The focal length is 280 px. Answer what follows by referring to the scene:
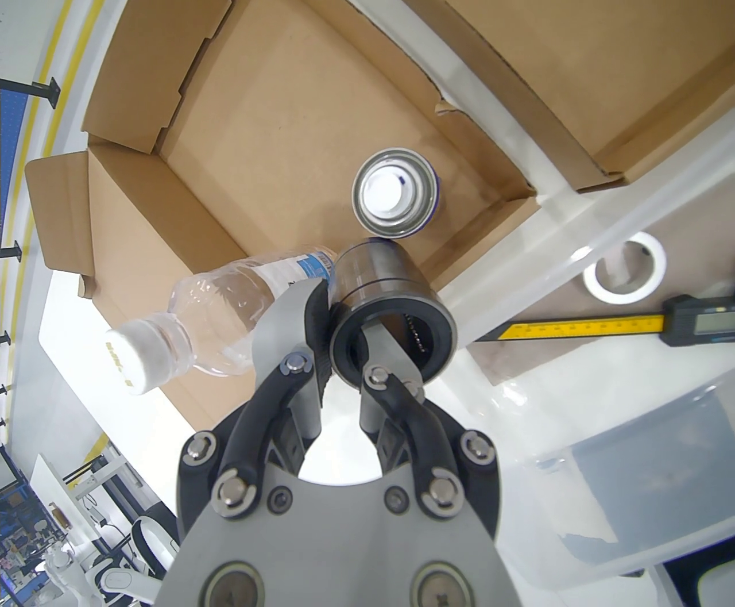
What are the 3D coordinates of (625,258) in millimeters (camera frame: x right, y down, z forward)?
(192, -33, 178)

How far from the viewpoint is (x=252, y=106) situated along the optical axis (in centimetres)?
23.7

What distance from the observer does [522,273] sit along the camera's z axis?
0.446 feet

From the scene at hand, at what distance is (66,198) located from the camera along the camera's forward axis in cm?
26.4

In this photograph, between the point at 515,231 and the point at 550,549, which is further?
the point at 550,549

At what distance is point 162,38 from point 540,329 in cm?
38.3

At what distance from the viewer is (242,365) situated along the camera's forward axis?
153mm

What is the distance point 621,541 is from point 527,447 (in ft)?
0.498

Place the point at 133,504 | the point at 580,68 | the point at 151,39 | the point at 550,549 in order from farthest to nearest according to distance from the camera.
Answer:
1. the point at 133,504
2. the point at 550,549
3. the point at 151,39
4. the point at 580,68

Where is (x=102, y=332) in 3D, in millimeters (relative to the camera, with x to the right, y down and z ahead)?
(-401, 42, 431)

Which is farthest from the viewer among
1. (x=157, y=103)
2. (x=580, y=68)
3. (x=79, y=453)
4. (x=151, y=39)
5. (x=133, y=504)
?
(x=79, y=453)

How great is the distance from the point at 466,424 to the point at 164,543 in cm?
255.1

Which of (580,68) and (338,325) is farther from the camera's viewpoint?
(580,68)

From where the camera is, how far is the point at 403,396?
0.279ft

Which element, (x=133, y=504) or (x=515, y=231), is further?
(x=133, y=504)

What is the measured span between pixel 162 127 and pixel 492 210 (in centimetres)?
32.1

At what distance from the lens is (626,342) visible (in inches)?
7.69

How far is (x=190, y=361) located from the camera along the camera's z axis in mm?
127

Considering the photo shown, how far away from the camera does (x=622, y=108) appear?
0.158 metres

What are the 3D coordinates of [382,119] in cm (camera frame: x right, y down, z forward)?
(2.7, -14.4, 20.7)

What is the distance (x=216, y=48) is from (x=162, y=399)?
1.519ft

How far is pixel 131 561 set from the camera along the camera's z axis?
2.276 m

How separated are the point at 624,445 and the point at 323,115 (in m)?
0.376
